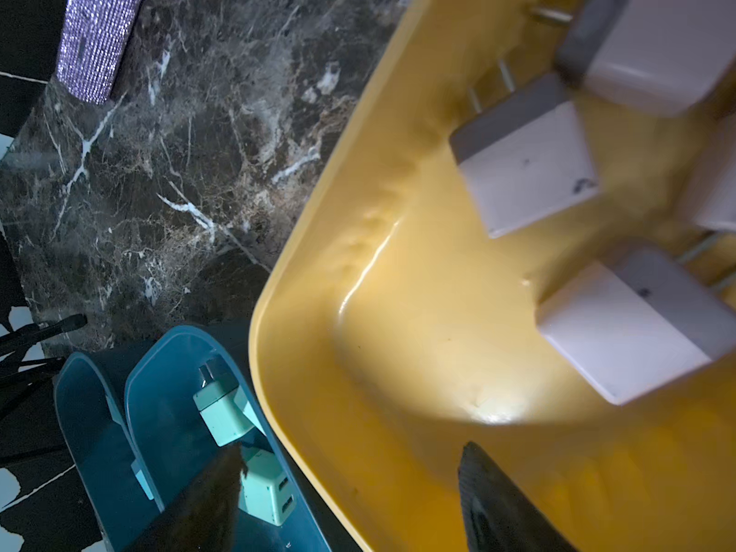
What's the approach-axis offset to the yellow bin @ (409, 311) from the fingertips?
~3.6 inches
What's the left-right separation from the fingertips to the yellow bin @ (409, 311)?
1.4 inches to the right
